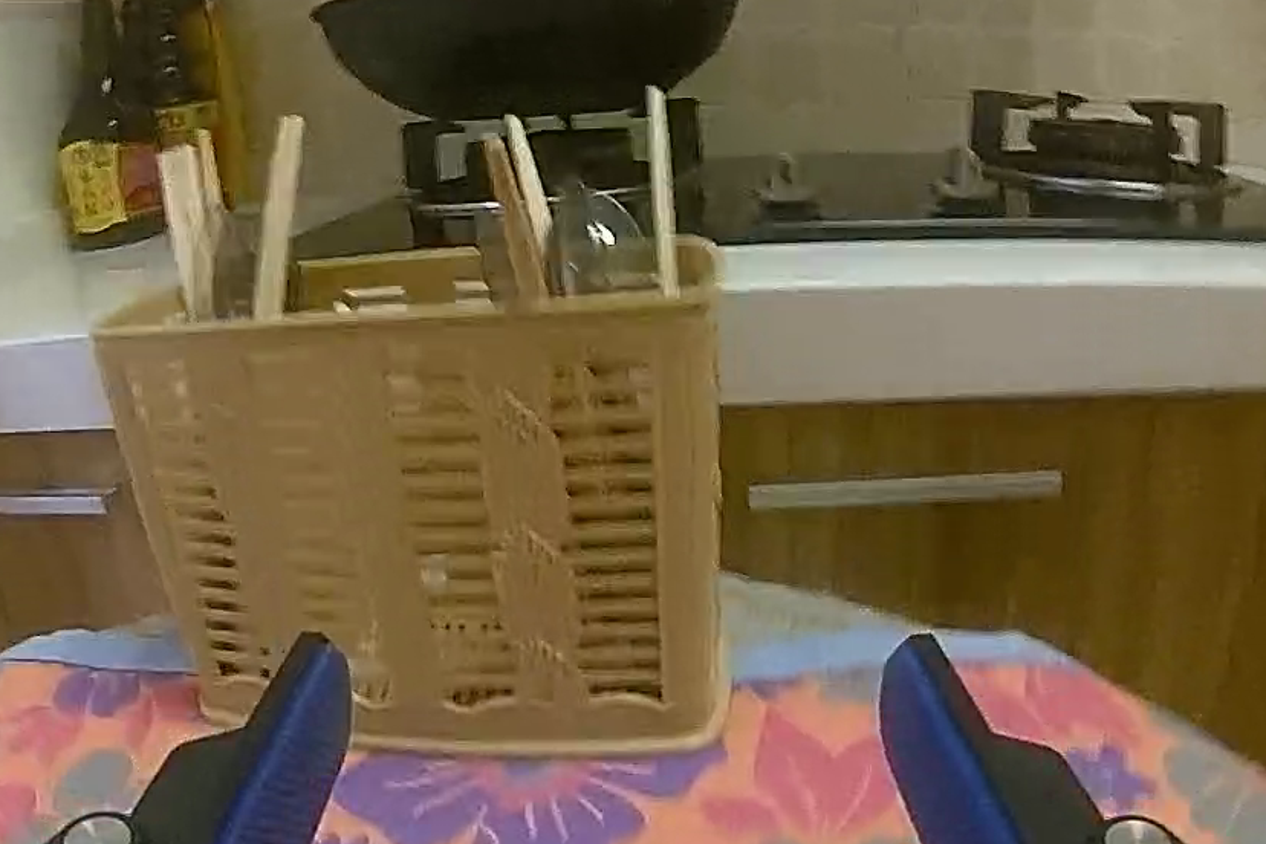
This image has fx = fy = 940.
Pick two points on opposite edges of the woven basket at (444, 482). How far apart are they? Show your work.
True size: about 16.3 cm
Edge pixels: (404, 254), (424, 748)
Size in the image = sqrt((424 - 404)^2 + (748 - 254)^2) = 494 px
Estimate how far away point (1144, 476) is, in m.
0.405
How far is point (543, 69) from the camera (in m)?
0.575
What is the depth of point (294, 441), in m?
0.251
